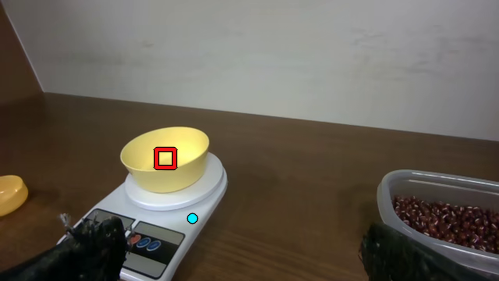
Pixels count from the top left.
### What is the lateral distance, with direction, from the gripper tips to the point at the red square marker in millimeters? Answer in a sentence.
I'd say 132 millimetres to the left.

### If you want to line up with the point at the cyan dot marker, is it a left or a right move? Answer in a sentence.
It's left for the point at the cyan dot marker.

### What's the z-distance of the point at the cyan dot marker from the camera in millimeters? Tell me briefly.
Close to 315 millimetres.

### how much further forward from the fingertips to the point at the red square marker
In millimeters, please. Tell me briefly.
281 millimetres ahead.

